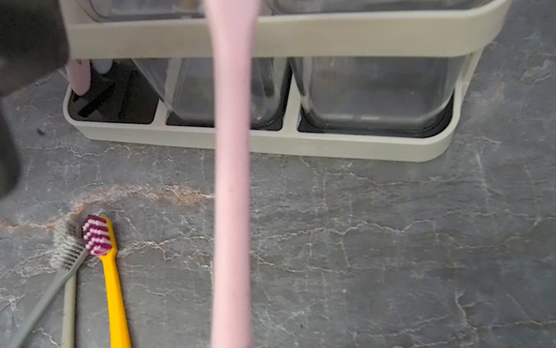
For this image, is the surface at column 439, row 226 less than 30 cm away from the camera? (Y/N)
Y.
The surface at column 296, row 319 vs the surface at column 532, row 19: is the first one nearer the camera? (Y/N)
Y.
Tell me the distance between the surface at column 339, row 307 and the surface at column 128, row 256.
Roughly 12.3 cm.
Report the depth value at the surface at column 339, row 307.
Around 20.2 cm.
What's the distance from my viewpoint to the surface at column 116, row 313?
Looks like 21.2 cm.
